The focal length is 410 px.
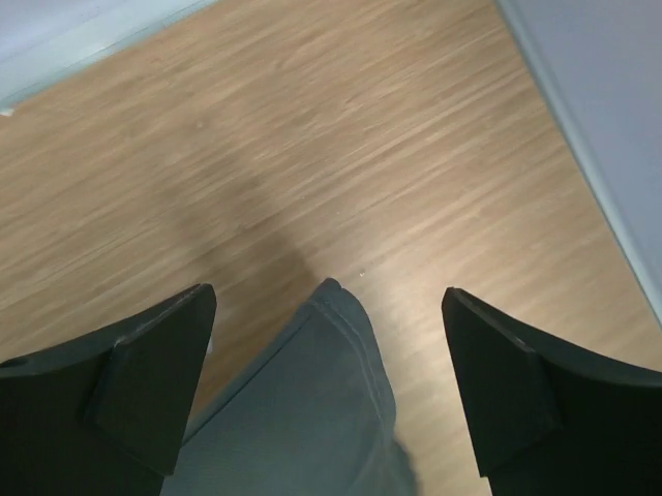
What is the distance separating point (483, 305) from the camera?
121 mm

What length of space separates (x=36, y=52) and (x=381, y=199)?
9.67 inches

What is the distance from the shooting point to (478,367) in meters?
0.11

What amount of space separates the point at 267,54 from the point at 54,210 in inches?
7.01

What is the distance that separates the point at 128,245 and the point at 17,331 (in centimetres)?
9.0

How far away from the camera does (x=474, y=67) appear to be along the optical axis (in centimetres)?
29.8

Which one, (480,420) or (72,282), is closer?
(480,420)

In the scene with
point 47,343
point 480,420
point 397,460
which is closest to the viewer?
point 480,420

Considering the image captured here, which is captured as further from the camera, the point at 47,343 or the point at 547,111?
the point at 547,111

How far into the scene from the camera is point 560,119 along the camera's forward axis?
30.9 cm

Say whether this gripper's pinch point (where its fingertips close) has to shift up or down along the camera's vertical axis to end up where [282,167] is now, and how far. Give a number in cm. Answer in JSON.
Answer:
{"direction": "up", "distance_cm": 7.4}

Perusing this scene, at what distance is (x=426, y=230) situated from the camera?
293mm

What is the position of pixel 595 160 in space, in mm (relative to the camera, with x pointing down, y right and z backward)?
(-68, 205, -313)

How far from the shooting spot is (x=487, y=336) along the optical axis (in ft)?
0.35

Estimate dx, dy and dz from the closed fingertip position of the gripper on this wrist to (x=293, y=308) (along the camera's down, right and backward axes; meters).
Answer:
(0.024, -0.025, -0.133)

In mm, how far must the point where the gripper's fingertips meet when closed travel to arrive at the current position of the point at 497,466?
75

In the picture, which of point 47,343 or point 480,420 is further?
point 47,343

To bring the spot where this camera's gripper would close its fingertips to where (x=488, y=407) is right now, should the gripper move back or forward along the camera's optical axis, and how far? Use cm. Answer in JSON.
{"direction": "back", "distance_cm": 4.3}

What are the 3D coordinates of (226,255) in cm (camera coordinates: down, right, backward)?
(0.6, -7.3, -27.7)

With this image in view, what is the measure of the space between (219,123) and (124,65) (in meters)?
0.07

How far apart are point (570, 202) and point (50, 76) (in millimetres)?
378

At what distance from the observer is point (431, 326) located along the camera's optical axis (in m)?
0.29

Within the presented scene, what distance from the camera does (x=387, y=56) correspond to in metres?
0.29

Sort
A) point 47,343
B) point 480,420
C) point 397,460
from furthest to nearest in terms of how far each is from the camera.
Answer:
point 397,460 > point 47,343 > point 480,420

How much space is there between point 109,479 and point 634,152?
1.226ft

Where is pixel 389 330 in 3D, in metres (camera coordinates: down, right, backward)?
(0.059, 0.041, -0.290)

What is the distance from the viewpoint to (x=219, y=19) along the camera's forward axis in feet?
0.91
